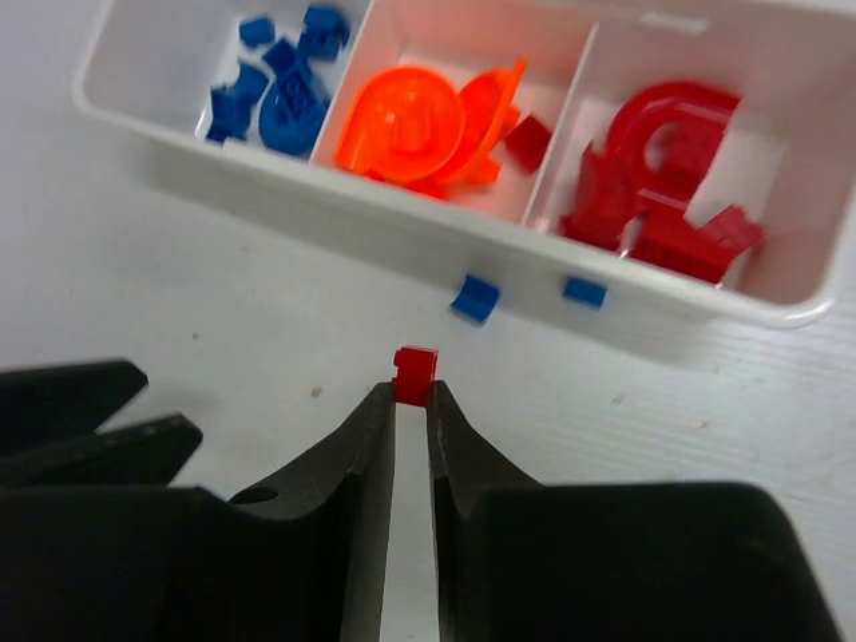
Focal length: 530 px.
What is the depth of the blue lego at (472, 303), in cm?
21.5
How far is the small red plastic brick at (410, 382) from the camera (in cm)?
14.9
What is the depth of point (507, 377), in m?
0.22
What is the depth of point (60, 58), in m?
0.30
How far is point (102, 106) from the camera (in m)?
0.22
